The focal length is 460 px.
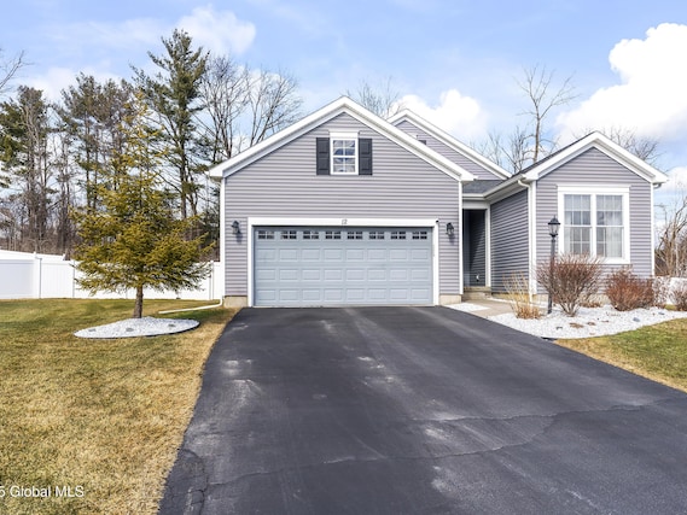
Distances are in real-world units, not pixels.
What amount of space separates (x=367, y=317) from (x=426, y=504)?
8.02m

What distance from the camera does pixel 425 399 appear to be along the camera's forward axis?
17.6 feet

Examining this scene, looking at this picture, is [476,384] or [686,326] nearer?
[476,384]

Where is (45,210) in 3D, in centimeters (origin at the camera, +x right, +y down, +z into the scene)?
(-1678, -265, 2594)

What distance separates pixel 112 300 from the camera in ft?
57.7

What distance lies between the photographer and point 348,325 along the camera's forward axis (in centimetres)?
1005

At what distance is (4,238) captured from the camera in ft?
93.0

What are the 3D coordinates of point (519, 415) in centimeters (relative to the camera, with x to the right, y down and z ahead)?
(189, 169, 489)

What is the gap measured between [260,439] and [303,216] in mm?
9815

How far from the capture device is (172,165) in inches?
973

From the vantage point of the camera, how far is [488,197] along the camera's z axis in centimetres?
1628

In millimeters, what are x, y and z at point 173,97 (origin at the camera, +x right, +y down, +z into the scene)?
(-9274, -8757, 25059)

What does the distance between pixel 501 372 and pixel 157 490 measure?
489 cm

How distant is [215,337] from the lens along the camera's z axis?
8.78m

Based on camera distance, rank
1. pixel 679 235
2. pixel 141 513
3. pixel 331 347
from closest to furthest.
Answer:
pixel 141 513
pixel 331 347
pixel 679 235

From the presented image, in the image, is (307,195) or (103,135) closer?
(307,195)

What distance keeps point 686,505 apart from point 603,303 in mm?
10881

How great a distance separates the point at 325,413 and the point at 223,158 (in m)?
24.3

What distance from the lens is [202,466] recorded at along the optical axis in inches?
145

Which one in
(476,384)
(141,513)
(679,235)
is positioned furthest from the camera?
(679,235)

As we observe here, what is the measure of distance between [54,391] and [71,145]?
2523 centimetres

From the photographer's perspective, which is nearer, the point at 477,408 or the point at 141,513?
the point at 141,513

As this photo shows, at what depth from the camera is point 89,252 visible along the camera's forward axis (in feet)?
30.0
